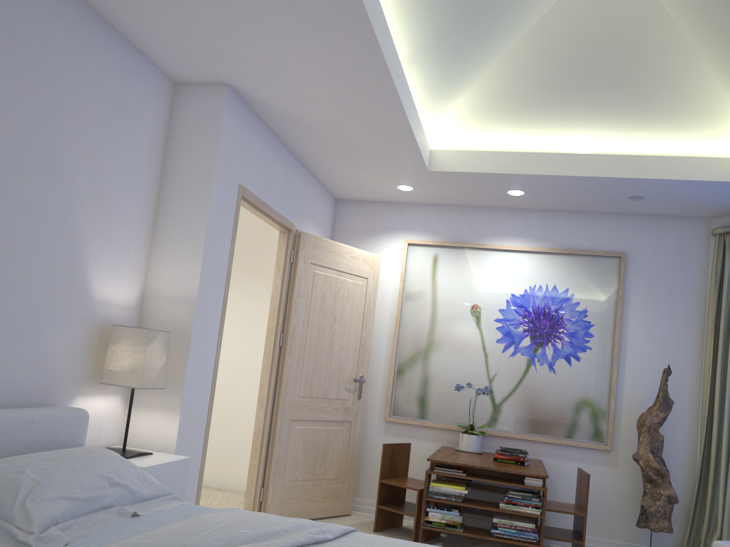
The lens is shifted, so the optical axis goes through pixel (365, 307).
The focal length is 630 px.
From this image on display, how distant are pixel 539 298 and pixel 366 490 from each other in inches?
79.0

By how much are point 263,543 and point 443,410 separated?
10.3ft

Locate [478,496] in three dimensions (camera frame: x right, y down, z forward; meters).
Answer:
(0.86, 1.43, 4.76)

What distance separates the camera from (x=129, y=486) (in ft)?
7.62

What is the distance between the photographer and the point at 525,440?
4.73 meters

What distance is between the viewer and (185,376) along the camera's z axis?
10.3 feet

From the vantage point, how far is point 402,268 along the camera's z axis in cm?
508

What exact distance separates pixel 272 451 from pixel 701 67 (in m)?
3.52

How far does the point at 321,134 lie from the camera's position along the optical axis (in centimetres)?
385

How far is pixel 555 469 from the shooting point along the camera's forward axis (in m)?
4.66

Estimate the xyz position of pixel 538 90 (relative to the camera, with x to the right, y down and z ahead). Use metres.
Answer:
(1.08, -1.35, 3.92)

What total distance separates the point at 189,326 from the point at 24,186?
1.02m

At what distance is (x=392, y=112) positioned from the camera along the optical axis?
11.2 ft

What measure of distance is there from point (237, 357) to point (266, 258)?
0.88 m

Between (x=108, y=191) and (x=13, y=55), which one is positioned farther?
(x=108, y=191)

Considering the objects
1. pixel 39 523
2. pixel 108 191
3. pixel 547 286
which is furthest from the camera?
pixel 547 286

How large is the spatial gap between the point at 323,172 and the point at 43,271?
2424 millimetres

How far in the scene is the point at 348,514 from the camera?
4.83 metres

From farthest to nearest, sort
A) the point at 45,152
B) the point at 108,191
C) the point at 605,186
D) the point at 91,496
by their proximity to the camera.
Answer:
the point at 605,186
the point at 108,191
the point at 45,152
the point at 91,496

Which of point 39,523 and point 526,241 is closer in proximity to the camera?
point 39,523

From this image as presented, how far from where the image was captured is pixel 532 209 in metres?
4.93

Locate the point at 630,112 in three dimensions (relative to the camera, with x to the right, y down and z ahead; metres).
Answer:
(1.64, -1.21, 3.91)
